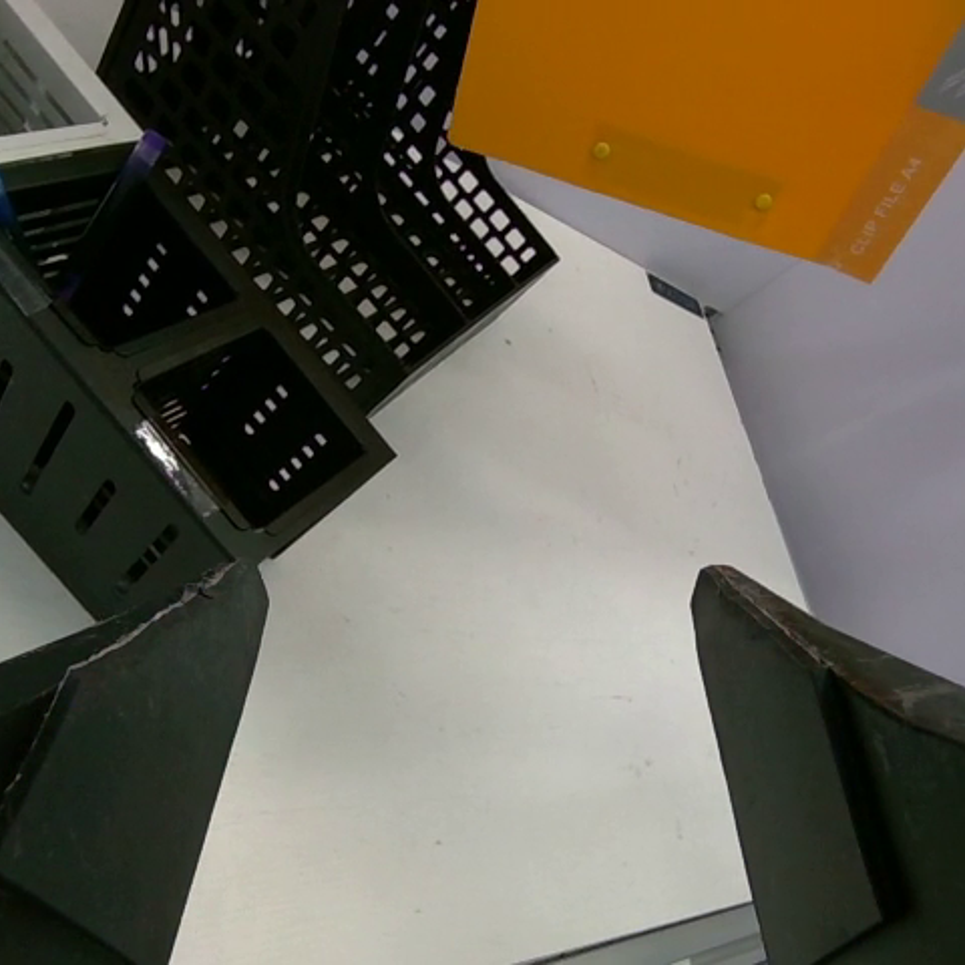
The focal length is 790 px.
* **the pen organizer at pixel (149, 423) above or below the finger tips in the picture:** Above.
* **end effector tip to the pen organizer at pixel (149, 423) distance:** 8 inches.
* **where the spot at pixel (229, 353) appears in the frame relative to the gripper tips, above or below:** Above.
